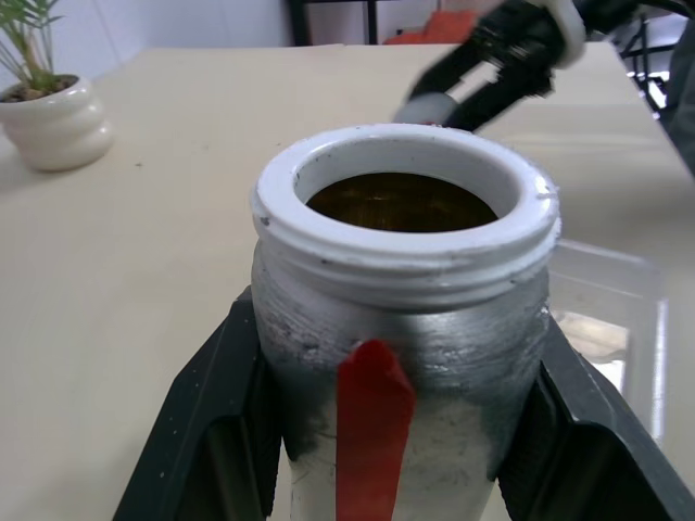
distance camera to the jar seen at (404,326): 5.3 cm
distance camera to the spot at (323,468): 6.8 cm
distance camera to the spot at (60,180): 45.1 cm
distance camera to the spot at (216,350): 6.6 cm
distance camera to the spot at (308,193): 6.6 cm
